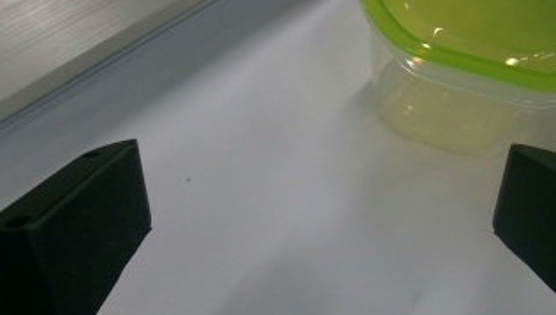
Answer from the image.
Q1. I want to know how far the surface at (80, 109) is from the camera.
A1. 19.9 cm.

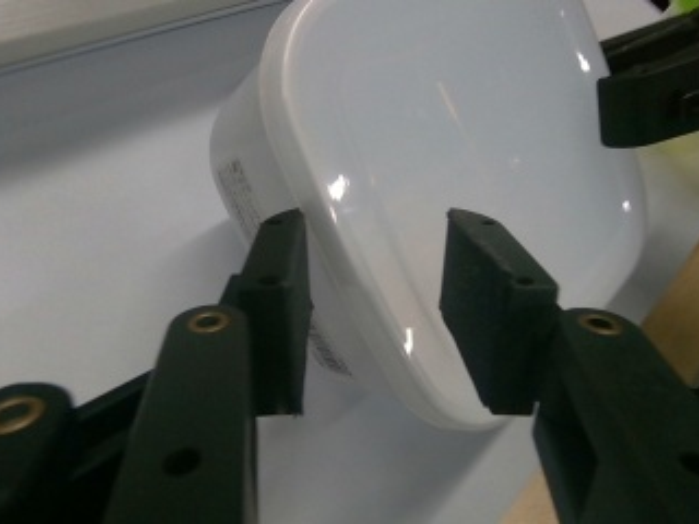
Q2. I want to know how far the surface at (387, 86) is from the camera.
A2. 11.6 cm.

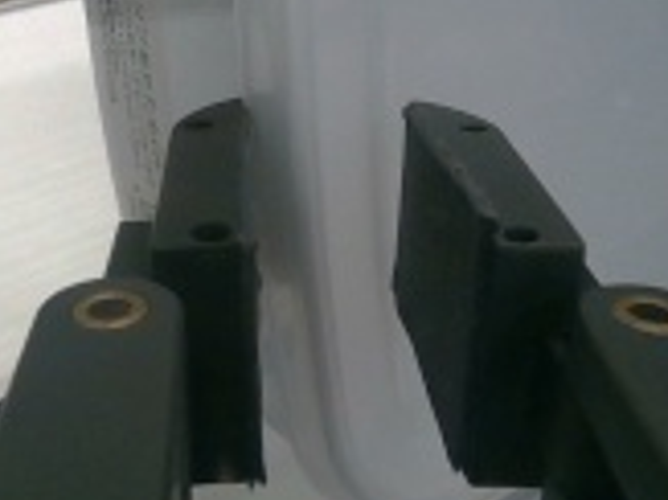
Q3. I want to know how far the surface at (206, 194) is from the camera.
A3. 8.7 cm.

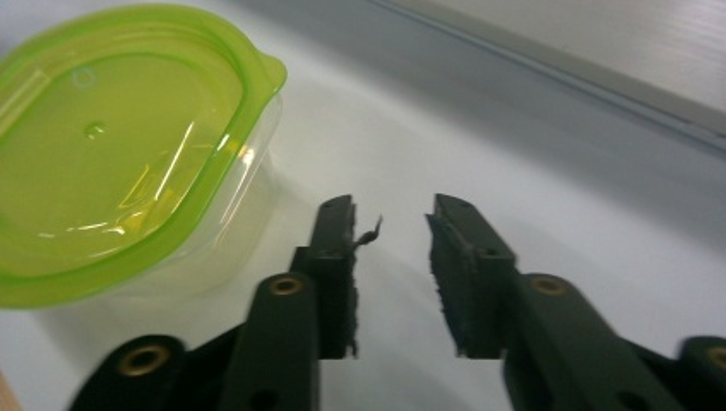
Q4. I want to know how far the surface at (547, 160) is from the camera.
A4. 15.4 cm.

